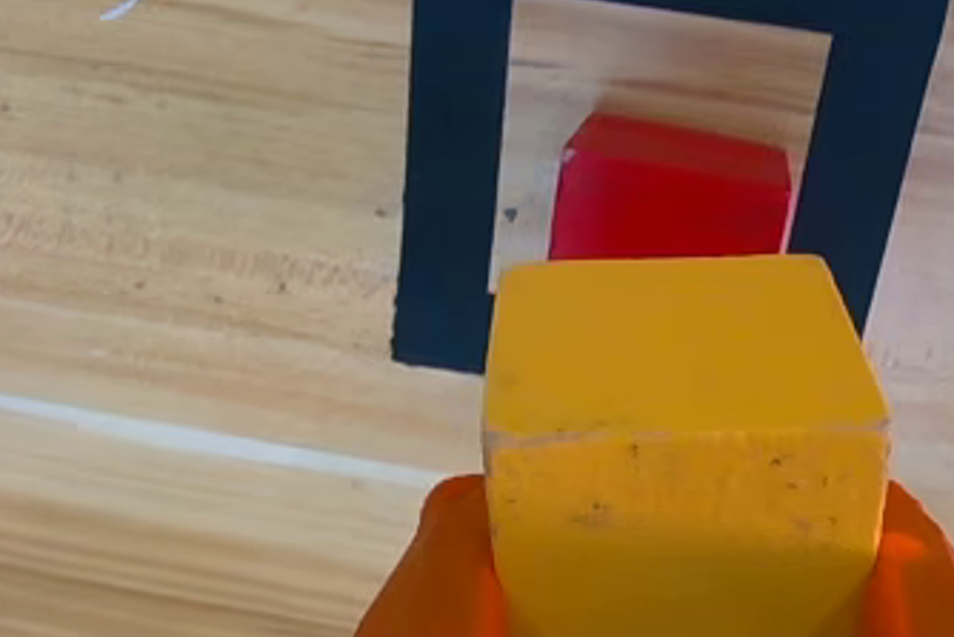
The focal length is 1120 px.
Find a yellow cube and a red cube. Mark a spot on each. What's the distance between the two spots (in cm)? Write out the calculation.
Yellow cube: pixel (681, 484), depth ≈ 11.0 cm
Red cube: pixel (669, 192), depth ≈ 19.0 cm
Gap across the image ≈ 4.7 cm
Depth gap = 19.0 − 11.0 = 8.0 cm
Straight-line distance = √(gap across the image² + depth gap²) = √(4.7² + 8.0²) = 9.3 cm
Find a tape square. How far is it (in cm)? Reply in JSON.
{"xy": [449, 115], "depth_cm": 22.9}
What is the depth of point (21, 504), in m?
0.284
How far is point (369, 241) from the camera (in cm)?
24.3
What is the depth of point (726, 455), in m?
0.109
